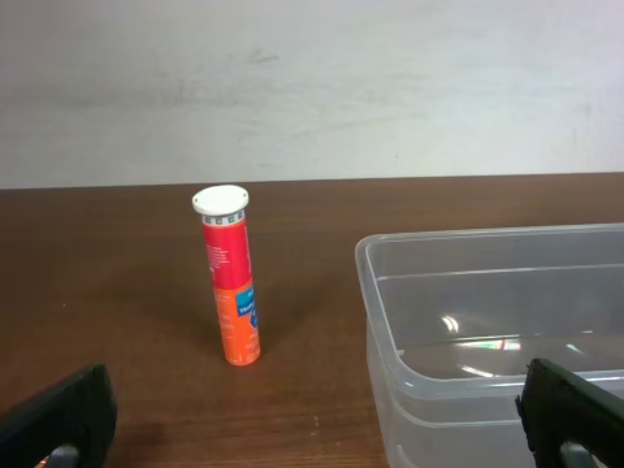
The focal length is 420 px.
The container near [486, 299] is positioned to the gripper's right.
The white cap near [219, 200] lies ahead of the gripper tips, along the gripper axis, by seventeen centimetres.
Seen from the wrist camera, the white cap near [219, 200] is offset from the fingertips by six centimetres left.
